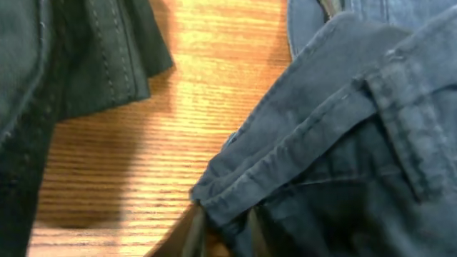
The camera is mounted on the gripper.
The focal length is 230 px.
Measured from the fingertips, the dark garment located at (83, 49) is 8 cm away.
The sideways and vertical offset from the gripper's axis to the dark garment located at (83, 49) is 5 cm left and 6 cm up.
